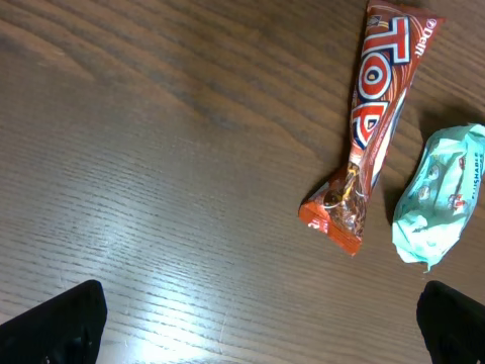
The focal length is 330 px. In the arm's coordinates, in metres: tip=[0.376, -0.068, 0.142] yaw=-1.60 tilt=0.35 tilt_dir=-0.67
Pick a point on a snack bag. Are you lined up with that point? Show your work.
Snack bag: at (401, 25)
Where the gripper would land: (215, 192)
Offset right in the picture ~ 0.120 m
Offset up in the picture ~ 0.117 m
Picture right, in the arm's axes = (cos(yaw), sin(yaw)) = (cos(-1.60), sin(-1.60)) = (-0.029, -1.000)
Picture up, in the arm's axes = (-sin(yaw), cos(yaw)) = (1.000, -0.029)
Move = offset right * picture right + offset up * picture up = 0.120 * (-0.029, -1.000) + 0.117 * (1.000, -0.029) = (0.114, -0.123) m
New position = tip + move = (0.376, -0.068) + (0.114, -0.123) = (0.490, -0.191) m
Distance to move = sqrt(0.114**2 + (-0.123)**2) = 0.168 m
Lined up (within 0.02 m)? 0.168 >= 0.02, so no
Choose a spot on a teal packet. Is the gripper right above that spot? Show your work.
Teal packet: at (434, 208)
Where the gripper would land: (215, 192)
Offset right in the picture ~ 0.159 m
Offset up in the picture ~ -0.009 m
Picture right, in the arm's axes = (cos(yaw), sin(yaw)) = (cos(-1.60), sin(-1.60)) = (-0.029, -1.000)
Picture up, in the arm's axes = (-sin(yaw), cos(yaw)) = (1.000, -0.029)
Move = offset right * picture right + offset up * picture up = 0.159 * (-0.029, -1.000) + (-0.009) * (1.000, -0.029) = (-0.014, -0.159) m
New position = tip + move = (0.376, -0.068) + (-0.014, -0.159) = (0.362, -0.227) m
Distance to move = sqrt((-0.014)**2 + (-0.159)**2) = 0.160 m
Lined up (within 0.02 m)? 0.160 >= 0.02, so no
